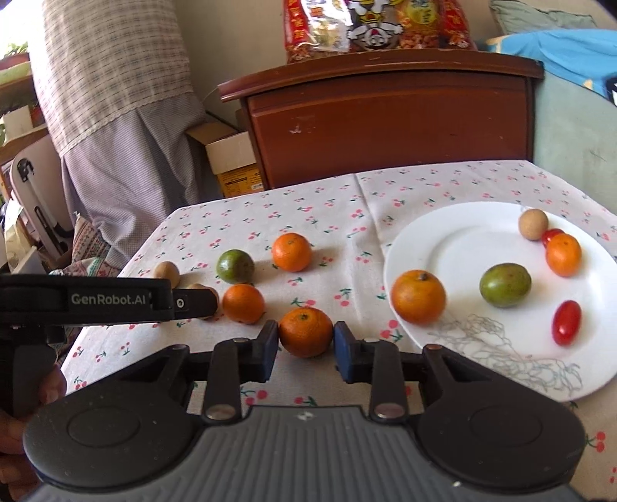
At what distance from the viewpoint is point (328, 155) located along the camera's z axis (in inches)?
15.73

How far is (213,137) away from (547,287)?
0.68 metres

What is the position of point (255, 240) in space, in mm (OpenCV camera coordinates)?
(-51, -20, 294)

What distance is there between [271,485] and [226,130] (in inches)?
32.23

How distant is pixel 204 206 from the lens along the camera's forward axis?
0.41 meters

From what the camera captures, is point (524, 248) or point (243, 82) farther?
point (243, 82)

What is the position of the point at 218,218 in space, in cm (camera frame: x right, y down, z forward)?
(-11.3, -5.4, 36.1)

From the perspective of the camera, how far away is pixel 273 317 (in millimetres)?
200

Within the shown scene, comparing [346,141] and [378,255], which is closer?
[378,255]

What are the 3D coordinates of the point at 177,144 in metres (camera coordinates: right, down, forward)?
(-0.262, -0.237, 0.519)

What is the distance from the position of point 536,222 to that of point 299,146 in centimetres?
32.7

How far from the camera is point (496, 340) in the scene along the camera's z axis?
0.439 feet

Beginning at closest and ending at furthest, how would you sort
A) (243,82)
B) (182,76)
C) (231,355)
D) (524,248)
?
(231,355) < (524,248) < (243,82) < (182,76)

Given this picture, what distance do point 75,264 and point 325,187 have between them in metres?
0.51

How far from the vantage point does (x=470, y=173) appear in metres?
0.32

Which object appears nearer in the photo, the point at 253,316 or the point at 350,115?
the point at 253,316

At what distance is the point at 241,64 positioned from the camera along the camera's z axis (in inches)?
26.43

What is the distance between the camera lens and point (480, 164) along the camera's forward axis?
1.124ft

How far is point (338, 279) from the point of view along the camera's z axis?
219 millimetres

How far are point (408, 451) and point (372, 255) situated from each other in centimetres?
19.2

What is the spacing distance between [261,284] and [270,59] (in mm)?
719

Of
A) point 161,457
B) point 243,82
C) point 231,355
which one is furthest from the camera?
point 243,82

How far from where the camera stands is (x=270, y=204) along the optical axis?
0.36 m
